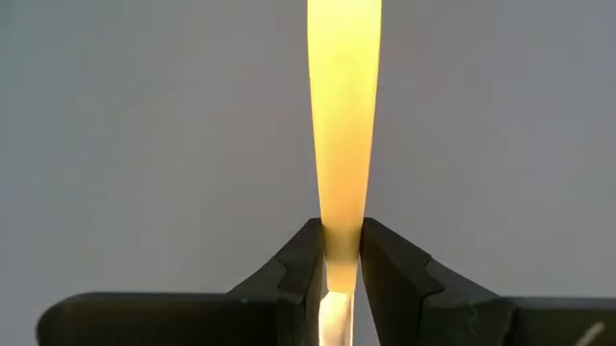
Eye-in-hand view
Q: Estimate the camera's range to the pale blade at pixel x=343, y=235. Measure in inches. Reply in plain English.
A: In camera coordinates, the pale blade at pixel x=343, y=235 has a depth of 3.9 inches.
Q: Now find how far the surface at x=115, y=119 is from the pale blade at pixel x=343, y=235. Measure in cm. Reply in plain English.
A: The surface at x=115, y=119 lies at a distance from the pale blade at pixel x=343, y=235 of about 14.1 centimetres.
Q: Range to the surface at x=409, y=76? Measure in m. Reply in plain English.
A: The distance from the camera to the surface at x=409, y=76 is 0.171 metres.
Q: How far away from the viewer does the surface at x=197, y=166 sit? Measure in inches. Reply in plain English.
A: The surface at x=197, y=166 sits 6.5 inches from the camera.
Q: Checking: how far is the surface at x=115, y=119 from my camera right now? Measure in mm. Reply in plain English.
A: Seen from the camera, the surface at x=115, y=119 lies at a depth of 166 millimetres.
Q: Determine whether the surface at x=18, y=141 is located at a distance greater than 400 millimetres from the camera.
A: No.
